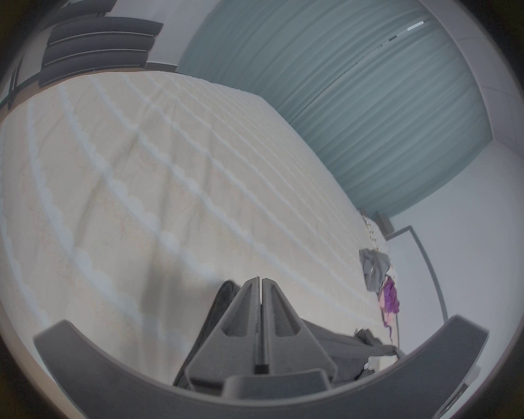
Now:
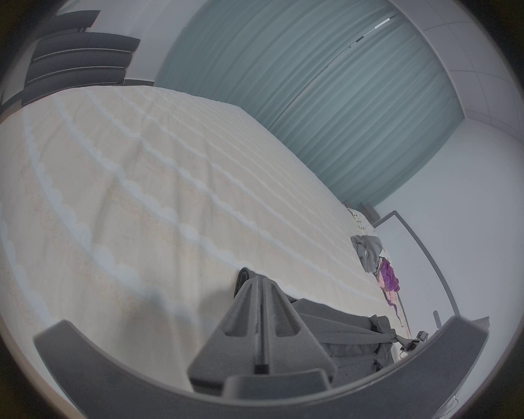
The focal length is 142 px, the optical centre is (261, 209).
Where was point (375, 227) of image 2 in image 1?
[387, 240]
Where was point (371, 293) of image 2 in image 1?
[368, 314]
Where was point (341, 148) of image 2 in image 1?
[364, 152]
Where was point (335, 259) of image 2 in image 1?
[337, 276]
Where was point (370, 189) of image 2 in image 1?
[388, 199]
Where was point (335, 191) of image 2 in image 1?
[352, 195]
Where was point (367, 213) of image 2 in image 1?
[381, 224]
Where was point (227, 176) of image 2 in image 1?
[228, 175]
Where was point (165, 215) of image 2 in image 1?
[147, 221]
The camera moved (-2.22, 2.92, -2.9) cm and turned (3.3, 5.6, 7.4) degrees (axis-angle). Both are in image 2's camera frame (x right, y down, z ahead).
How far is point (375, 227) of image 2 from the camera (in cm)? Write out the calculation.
In image 1: (387, 240)
Lens distortion: too large to triangulate
Depth ≈ 145.3 cm
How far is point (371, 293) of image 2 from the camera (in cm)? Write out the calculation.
In image 1: (368, 314)
Lens distortion: too large to triangulate
Depth ≈ 43.8 cm
